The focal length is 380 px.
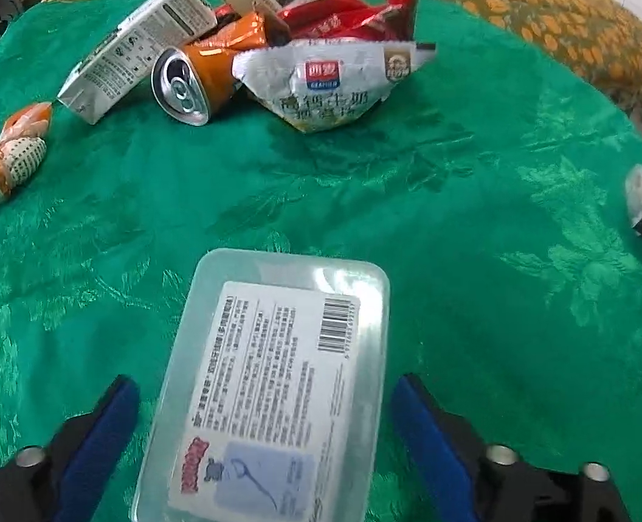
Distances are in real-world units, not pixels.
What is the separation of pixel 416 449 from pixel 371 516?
0.106 feet

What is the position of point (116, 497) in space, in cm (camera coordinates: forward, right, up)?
(9.5, -6.8, -8.2)

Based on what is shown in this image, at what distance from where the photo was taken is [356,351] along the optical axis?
10.0 centimetres

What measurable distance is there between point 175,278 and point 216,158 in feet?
0.255

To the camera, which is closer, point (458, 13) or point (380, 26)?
point (380, 26)

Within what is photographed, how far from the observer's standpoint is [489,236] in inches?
6.32

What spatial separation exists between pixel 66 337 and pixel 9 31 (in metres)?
0.625

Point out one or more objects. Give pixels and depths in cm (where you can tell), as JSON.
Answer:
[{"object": "orange can", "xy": [194, 84], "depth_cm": 18.6}, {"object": "clear plastic box", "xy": [267, 400]}, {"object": "silver snack bag", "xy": [327, 84], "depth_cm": 16.3}, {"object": "orange-and-white wrapper", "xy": [0, 163], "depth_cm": 17.0}, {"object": "carton", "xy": [133, 55], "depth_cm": 19.7}]

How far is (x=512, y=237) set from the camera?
0.528ft

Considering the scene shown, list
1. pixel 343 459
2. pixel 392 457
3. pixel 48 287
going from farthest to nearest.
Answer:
pixel 48 287 > pixel 392 457 > pixel 343 459

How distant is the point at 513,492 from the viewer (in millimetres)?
58

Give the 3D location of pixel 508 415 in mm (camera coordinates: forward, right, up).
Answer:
(115, 71, -54)

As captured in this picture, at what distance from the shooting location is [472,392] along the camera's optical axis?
121 mm

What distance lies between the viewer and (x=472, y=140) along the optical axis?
0.203 metres

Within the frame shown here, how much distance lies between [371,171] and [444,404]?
0.378 feet

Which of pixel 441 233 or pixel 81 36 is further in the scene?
pixel 81 36

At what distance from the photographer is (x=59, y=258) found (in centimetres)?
15.5

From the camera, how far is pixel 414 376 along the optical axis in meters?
0.106
